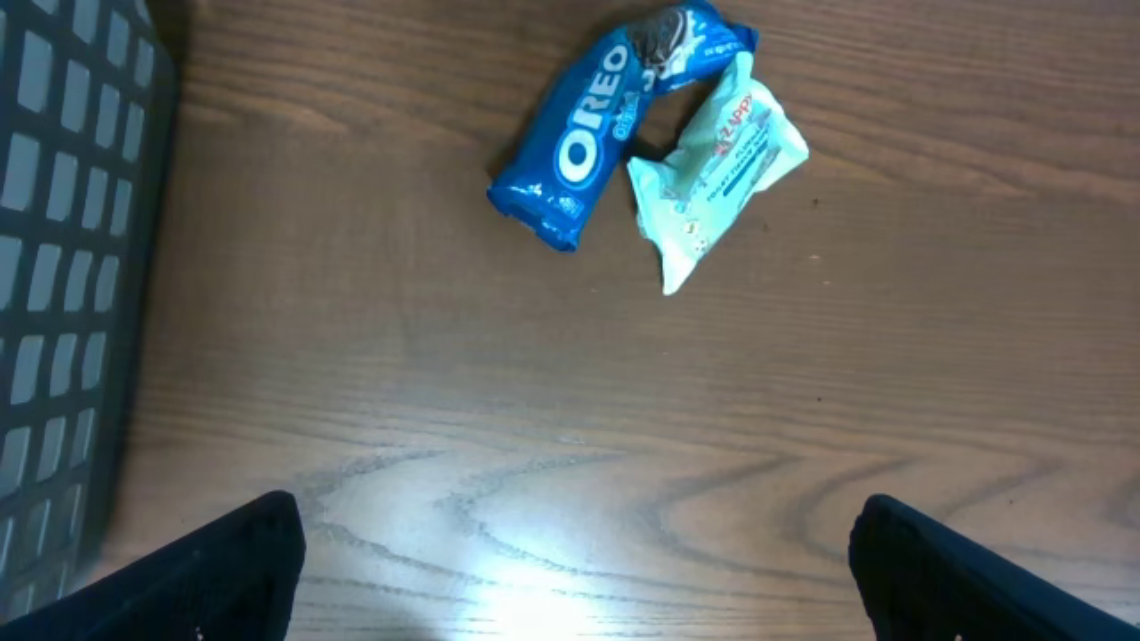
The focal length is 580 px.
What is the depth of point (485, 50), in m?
0.345
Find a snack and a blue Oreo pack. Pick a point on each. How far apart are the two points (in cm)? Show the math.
Snack: at (741, 145), depth ≈ 32.0 cm
Blue Oreo pack: at (670, 50), depth ≈ 31.7 cm
Difference across the image ≈ 6.5 cm
Depth difference = 32.0 - 31.7 = 0.3 cm
Total distance = √(difference across the image² + depth difference²) = √(6.5² + 0.3²) = 6.5 cm
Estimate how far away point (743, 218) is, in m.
0.368
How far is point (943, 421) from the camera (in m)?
0.386
